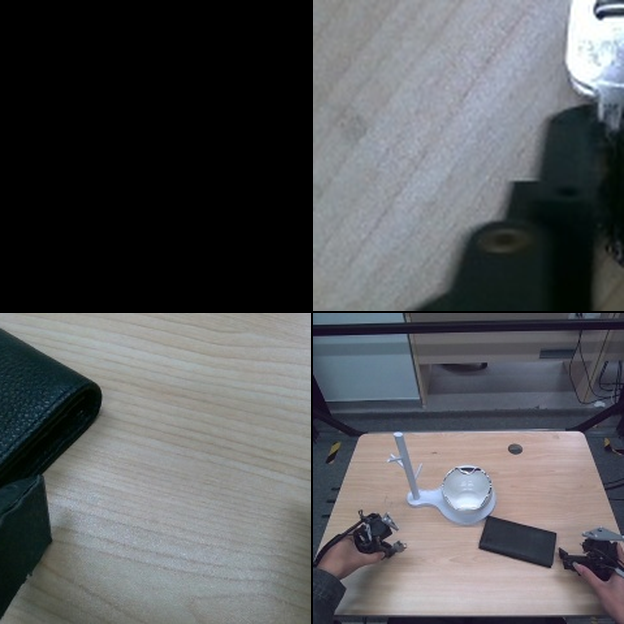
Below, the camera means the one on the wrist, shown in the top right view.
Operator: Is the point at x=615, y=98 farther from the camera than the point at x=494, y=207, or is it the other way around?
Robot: the point at x=494, y=207
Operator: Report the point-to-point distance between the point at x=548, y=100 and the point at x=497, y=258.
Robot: approx. 4.8 cm
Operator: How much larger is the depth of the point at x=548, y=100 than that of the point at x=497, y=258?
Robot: approx. 4.0 cm
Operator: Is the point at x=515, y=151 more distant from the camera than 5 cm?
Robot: yes
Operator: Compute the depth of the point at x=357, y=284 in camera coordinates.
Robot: approx. 12.3 cm
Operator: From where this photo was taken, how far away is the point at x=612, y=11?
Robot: approx. 8.7 cm
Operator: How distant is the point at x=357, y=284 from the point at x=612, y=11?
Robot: approx. 7.7 cm
